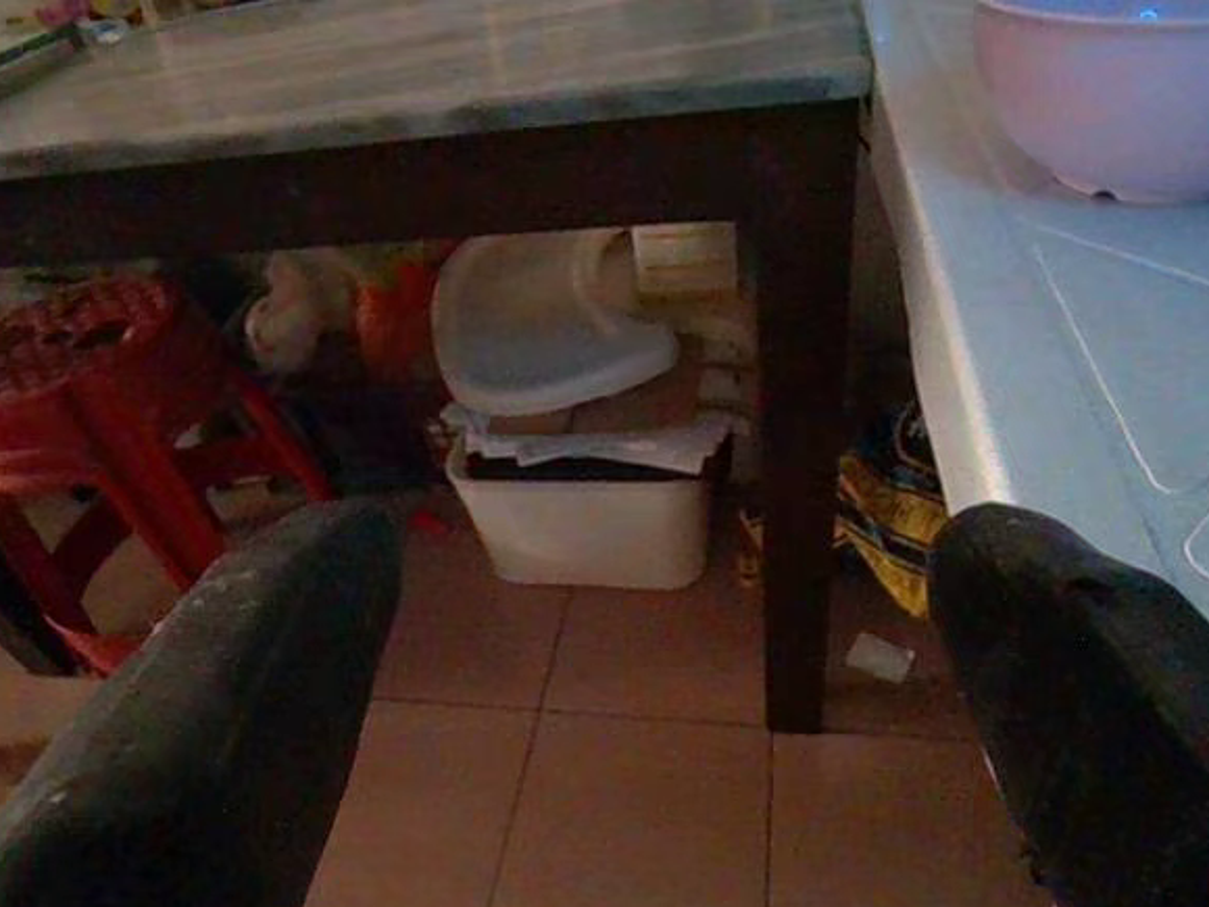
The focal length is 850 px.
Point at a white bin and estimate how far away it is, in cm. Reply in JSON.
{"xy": [590, 532], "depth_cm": 100.3}
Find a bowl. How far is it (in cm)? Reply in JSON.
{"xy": [1141, 99], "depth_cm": 25.2}
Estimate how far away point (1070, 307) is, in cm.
24.9
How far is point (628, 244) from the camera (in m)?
1.128
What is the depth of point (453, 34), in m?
0.586
